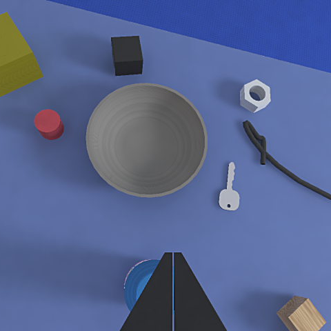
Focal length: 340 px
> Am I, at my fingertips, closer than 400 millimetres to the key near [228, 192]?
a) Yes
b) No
a)
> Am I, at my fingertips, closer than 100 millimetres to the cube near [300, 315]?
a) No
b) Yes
a)
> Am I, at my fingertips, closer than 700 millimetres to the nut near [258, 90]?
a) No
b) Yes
b)
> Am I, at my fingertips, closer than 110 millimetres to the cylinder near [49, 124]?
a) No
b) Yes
a)
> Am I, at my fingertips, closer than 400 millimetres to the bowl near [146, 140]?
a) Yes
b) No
a)
